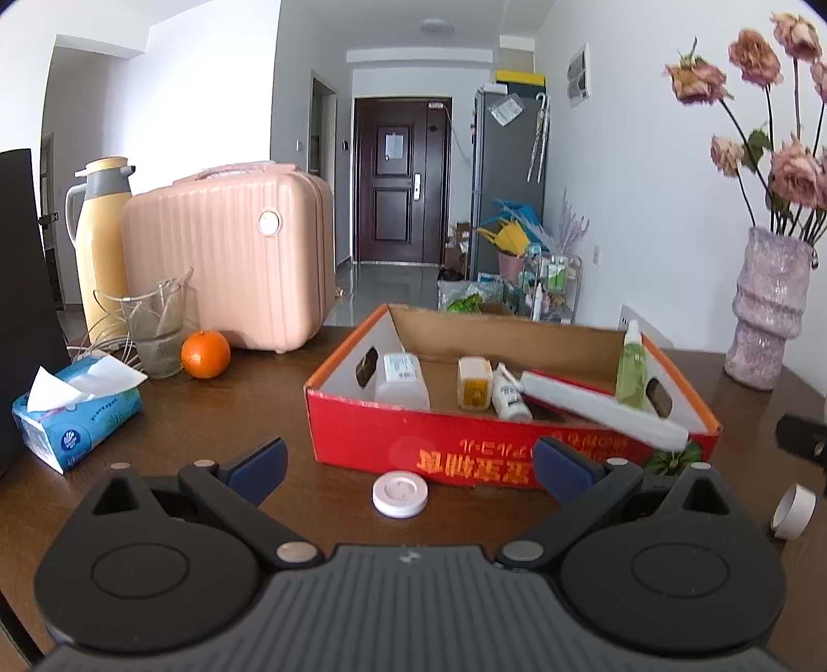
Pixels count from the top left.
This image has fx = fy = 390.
### Please state how far the white disc located at x=398, y=493 has to travel left/right, up/down and forward/back, in directions relative to the camera, to get to the box located at x=464, y=450. I need it in m. Count left and down and forward as positive.
(-0.047, -0.033, 0.000)

### Does the white disc measure under 0.03 m across? (yes/no)
No

